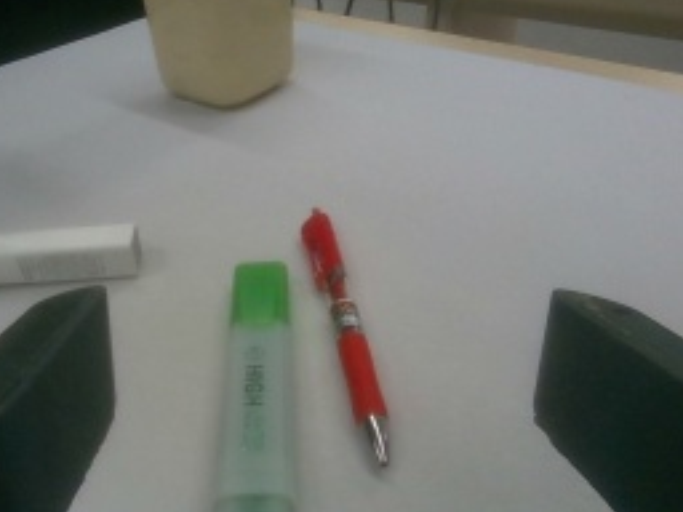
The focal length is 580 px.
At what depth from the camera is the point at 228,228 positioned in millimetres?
298

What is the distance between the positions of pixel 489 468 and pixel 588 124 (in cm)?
27.3

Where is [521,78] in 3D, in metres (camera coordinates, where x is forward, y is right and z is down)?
(0.454, 0.131, -0.131)

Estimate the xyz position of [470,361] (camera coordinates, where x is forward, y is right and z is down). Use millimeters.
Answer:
(226, 48, 40)

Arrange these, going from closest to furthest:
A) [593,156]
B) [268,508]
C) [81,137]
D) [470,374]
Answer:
1. [268,508]
2. [470,374]
3. [593,156]
4. [81,137]

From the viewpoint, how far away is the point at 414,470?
0.188 metres

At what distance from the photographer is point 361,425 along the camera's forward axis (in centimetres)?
19.5

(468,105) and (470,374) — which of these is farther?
(468,105)

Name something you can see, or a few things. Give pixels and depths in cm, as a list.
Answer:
- pen (345,326): 22.6 cm
- tube (36,254): 25.0 cm
- cup (220,25): 37.7 cm
- marker (257,396): 19.2 cm

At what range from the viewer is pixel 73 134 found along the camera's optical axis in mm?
387

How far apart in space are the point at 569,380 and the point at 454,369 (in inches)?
5.58

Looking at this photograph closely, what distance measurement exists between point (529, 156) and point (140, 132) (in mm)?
252

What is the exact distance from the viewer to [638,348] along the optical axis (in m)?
0.070

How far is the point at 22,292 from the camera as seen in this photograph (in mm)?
256

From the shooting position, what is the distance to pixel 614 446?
0.247ft

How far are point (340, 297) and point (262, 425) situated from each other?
7.5 centimetres

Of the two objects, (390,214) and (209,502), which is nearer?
(209,502)

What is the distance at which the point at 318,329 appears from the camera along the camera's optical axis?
0.239 m
